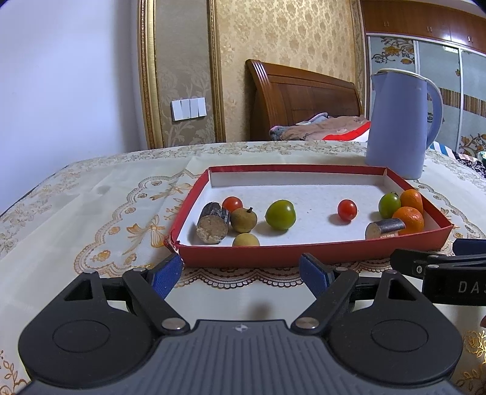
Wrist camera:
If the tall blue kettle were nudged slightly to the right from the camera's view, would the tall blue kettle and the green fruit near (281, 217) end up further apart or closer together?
Further apart
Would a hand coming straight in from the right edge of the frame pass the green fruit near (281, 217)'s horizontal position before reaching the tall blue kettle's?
No
